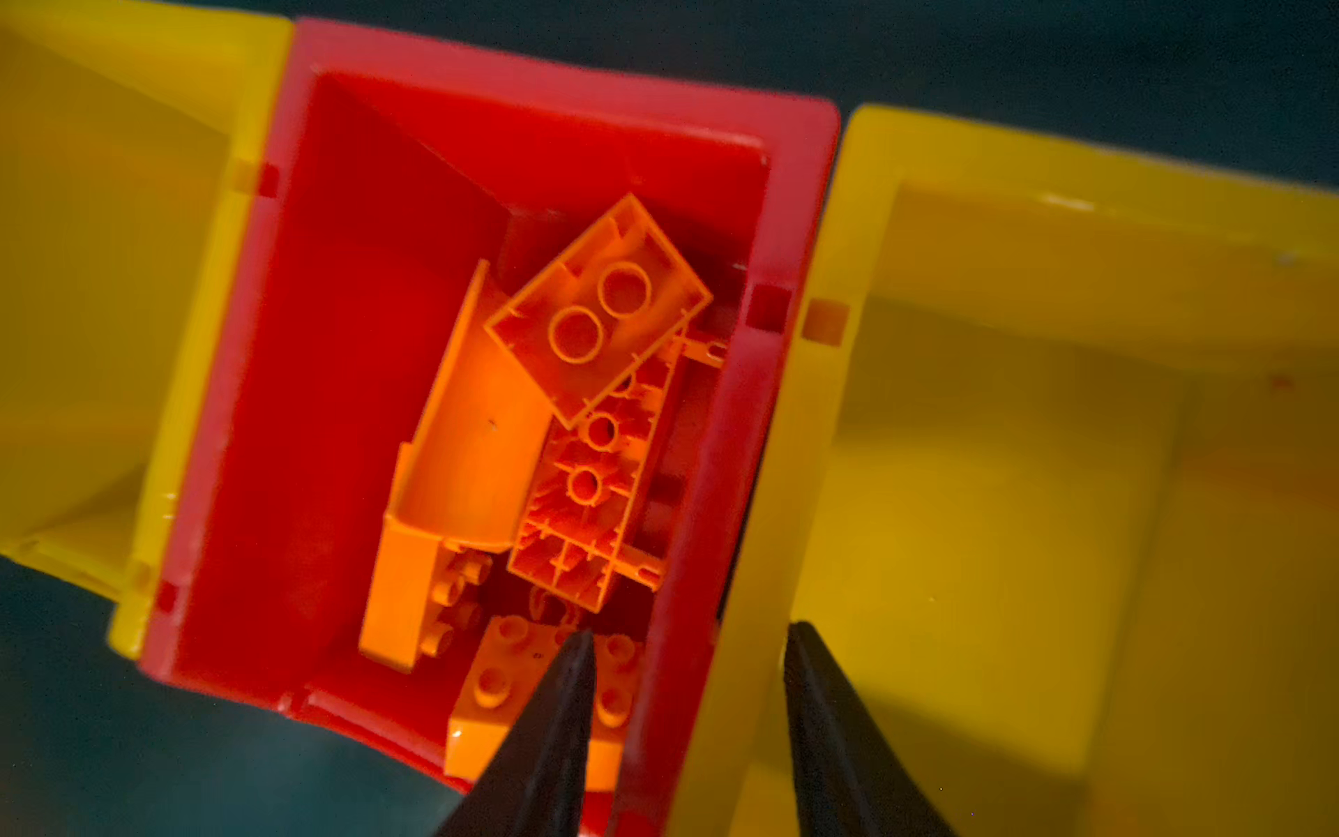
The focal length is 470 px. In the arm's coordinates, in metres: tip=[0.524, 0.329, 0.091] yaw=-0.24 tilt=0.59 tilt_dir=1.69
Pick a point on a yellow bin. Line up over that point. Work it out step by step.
Yellow bin: pixel (1043, 521)
Going straight down, the gripper lands at: (666, 657)
Offset right in the picture ~ 0.098 m
Offset up in the picture ~ 0.017 m
Picture right, in the arm's axes = (cos(yaw), sin(yaw)) = (cos(-0.24), sin(-0.24)) = (0.971, -0.238)
Picture up, in the arm's axes = (-sin(yaw), cos(yaw)) = (0.238, 0.971)
Move = offset right * picture right + offset up * picture up = 0.098 * (0.971, -0.238) + 0.017 * (0.238, 0.971) = (0.099, -0.007) m
Target = tip + move = (0.524, 0.329) + (0.099, -0.007) = (0.623, 0.322) m
Length of the move = sqrt(0.099**2 + (-0.007)**2) = 0.099 m
Lined up before moving (within 0.02 m)? 0.099 >= 0.02, so no
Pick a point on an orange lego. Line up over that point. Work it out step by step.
Orange lego: pixel (621, 291)
Going straight down, the gripper lands at: (666, 657)
Offset right in the picture ~ -0.015 m
Offset up in the picture ~ 0.074 m
Picture right, in the arm's axes = (cos(yaw), sin(yaw)) = (cos(-0.24), sin(-0.24)) = (0.971, -0.238)
Picture up, in the arm's axes = (-sin(yaw), cos(yaw)) = (0.238, 0.971)
Move = offset right * picture right + offset up * picture up = -0.015 * (0.971, -0.238) + 0.074 * (0.238, 0.971) = (0.003, 0.075) m
Target = tip + move = (0.524, 0.329) + (0.003, 0.075) = (0.527, 0.404) m
Length of the move = sqrt(0.003**2 + 0.075**2) = 0.075 m
Lined up before moving (within 0.02 m)? 0.075 >= 0.02, so no
